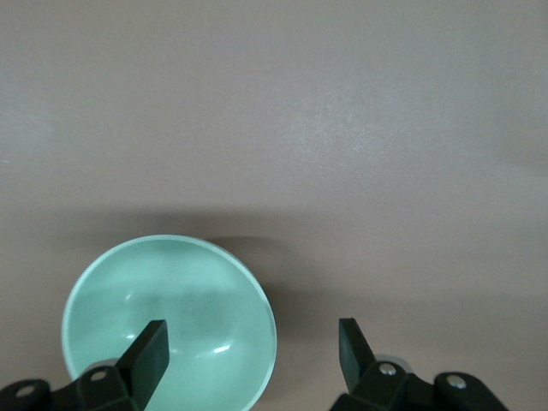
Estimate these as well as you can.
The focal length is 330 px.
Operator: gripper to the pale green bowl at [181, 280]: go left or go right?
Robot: left
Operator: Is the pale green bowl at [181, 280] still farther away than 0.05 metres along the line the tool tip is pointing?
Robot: yes
